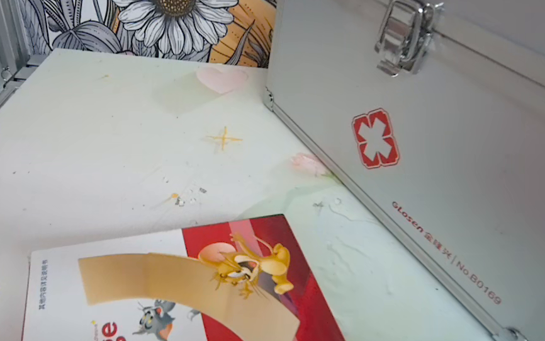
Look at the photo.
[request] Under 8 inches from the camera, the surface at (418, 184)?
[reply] No
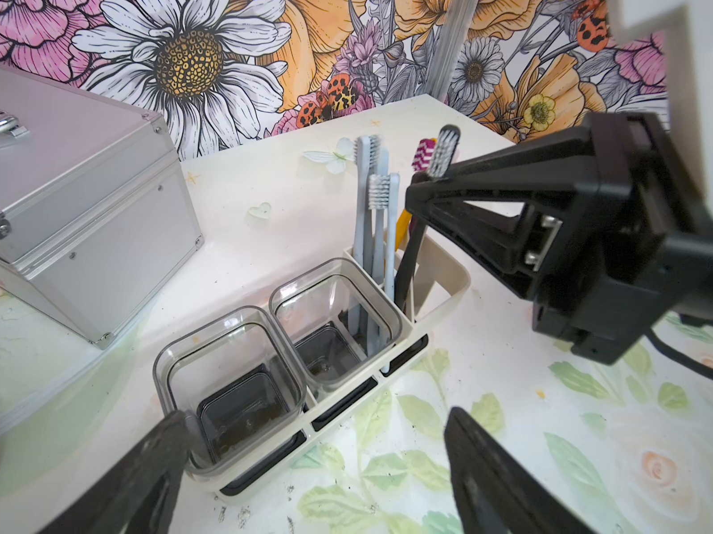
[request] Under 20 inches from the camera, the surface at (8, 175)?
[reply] Yes
